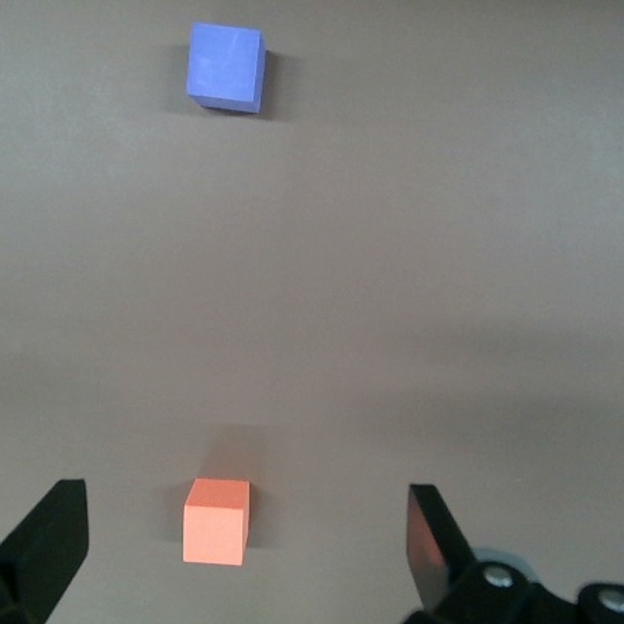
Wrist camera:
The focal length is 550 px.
**Give me the fingertip distance to the orange block.**
41.6 cm.

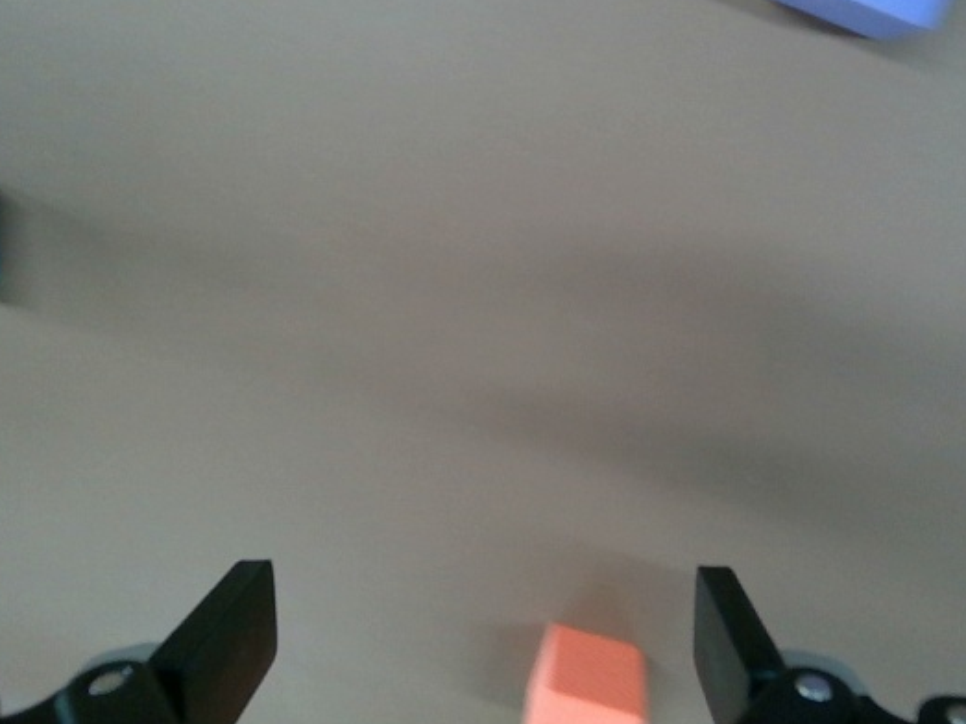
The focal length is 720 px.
**Give me the fingertip distance to the orange block.**
31.1 cm.

